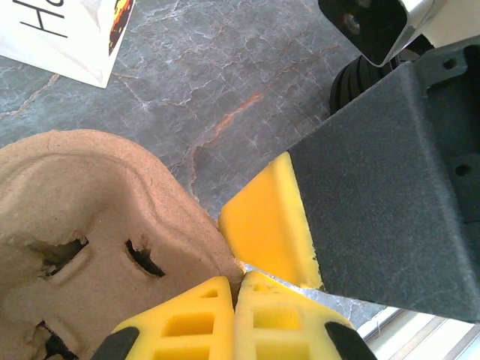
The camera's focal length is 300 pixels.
Q: Does the end effector have to travel left to line up with the bag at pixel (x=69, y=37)? True or false?
A: true
Q: How big a vertical shift, in the end effector's frame, aims the gripper at the bag?
A: up by 7.3cm
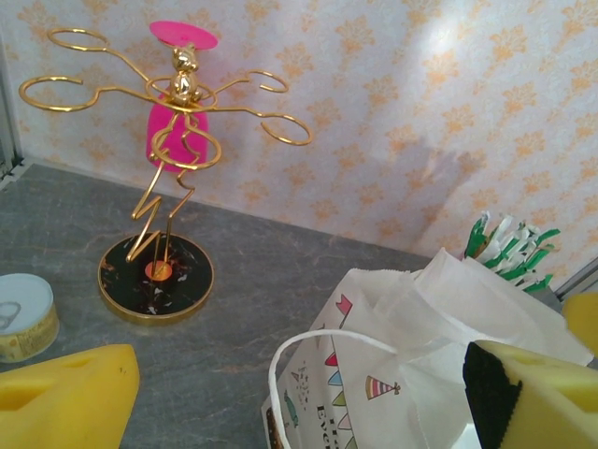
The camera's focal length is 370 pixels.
Q: Does the end effector have to travel left to line up with the small can? True or false?
A: true
